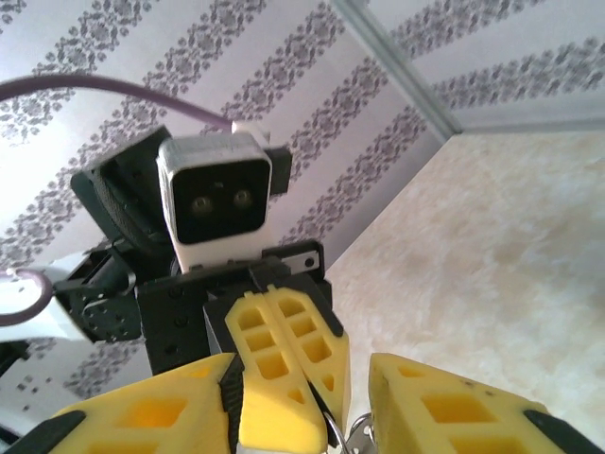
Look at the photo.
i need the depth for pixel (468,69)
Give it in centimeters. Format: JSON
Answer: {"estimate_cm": 62.6}
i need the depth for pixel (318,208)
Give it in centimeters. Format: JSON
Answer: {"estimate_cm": 80.7}
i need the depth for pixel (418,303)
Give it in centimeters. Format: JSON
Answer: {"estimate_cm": 50.0}
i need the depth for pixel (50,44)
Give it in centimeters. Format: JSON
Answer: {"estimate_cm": 63.7}
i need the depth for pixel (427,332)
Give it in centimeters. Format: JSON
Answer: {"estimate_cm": 45.2}
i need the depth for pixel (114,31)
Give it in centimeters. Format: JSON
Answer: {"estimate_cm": 65.2}
